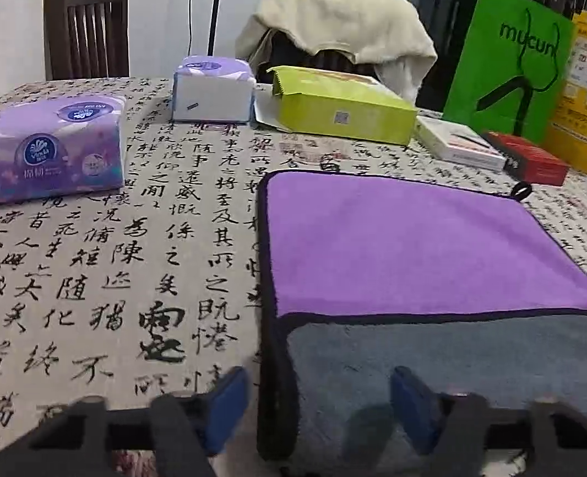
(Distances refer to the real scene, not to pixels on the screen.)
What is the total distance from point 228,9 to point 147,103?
134.8cm

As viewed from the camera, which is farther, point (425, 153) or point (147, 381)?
point (425, 153)

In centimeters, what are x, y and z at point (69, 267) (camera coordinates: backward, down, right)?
(-23.8, 1.6, -14.6)

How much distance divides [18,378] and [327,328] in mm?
163

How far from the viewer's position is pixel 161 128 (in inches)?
18.38

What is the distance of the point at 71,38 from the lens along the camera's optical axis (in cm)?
77.9

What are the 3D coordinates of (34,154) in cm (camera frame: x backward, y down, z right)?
(-27.4, -7.0, -20.5)

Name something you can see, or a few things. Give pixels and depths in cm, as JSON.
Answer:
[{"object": "calligraphy-print counter", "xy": [75, 291], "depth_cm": 22.1}]

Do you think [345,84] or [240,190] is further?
[345,84]

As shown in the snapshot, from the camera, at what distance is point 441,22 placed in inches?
114.84

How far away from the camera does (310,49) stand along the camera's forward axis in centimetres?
132.8

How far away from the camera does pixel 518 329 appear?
223mm

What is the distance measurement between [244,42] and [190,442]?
4.706 ft

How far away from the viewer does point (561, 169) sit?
521mm

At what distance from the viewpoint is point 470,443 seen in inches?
2.71

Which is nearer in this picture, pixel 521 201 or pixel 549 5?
pixel 521 201

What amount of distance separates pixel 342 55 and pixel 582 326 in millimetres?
1357

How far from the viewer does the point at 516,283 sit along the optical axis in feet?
0.92
